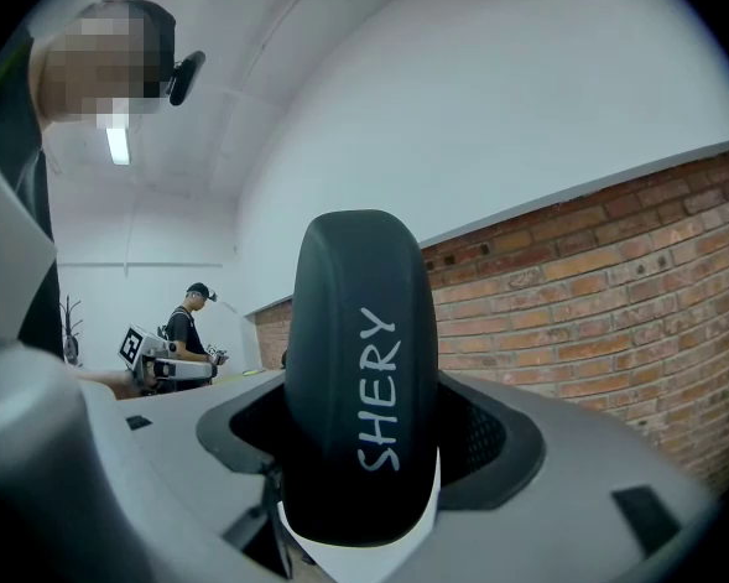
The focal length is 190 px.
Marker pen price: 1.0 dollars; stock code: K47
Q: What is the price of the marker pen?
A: 1.0 dollars
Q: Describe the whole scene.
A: A dark rounded object with SHERY written on it in light letters stands in the middle of the view, with pale grey surfaces around it. A brick wall with a white wall above it is on the right. On the left, a person with a blurred face is close to the camera, and another person in a cap stands farther back.
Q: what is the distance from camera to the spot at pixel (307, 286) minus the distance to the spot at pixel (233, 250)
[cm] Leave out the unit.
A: -218.2
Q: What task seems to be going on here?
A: People seem to be working with hand-held gripper devices, though the exact task isn't clear.
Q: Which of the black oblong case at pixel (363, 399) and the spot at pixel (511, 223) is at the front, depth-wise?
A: black oblong case at pixel (363, 399)
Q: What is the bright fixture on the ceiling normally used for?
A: Lighting the room
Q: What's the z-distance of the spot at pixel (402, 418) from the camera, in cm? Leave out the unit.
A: 6.3
